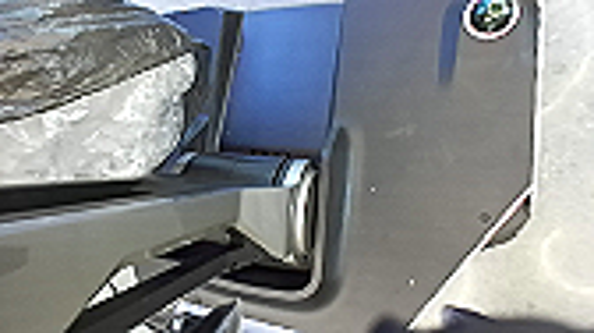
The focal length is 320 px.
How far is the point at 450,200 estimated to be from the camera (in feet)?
1.23

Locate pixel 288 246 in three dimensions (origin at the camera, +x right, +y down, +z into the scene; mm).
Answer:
(-9, 87, 348)

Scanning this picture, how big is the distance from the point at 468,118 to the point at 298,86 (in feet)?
0.76

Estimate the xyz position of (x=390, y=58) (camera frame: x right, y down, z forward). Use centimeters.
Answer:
(12.3, -14.1, 41.6)

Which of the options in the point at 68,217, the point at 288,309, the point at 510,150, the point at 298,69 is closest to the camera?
the point at 68,217

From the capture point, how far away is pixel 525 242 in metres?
0.59

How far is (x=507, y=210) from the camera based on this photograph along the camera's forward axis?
354mm

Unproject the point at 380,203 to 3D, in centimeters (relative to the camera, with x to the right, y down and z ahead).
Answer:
(10.4, 4.6, 39.7)

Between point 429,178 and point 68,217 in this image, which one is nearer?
point 68,217

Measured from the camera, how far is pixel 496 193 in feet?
1.18

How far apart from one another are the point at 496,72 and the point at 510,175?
4.74 inches

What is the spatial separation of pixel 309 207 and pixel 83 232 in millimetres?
244

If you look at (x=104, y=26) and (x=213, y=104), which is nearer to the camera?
(x=104, y=26)

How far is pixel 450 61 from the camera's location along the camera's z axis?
1.284ft

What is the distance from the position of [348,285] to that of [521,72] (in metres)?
0.32

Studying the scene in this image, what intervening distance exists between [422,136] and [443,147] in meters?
0.03

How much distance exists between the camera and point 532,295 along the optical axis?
0.59 meters

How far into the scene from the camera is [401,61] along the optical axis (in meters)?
0.41

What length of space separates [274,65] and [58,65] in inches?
12.67

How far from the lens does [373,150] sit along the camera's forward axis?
0.41 m

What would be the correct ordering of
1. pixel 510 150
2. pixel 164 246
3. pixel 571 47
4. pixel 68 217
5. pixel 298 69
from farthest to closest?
pixel 571 47
pixel 298 69
pixel 510 150
pixel 164 246
pixel 68 217

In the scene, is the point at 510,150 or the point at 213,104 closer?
the point at 510,150

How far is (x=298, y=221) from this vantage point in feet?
1.14
